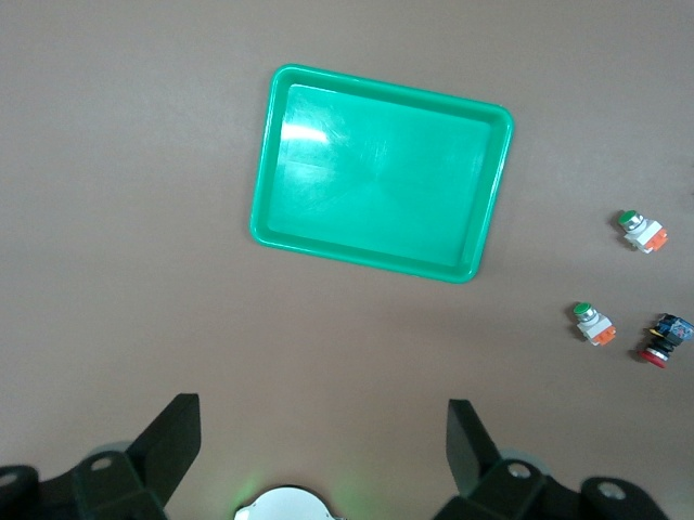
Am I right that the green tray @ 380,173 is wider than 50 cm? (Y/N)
N
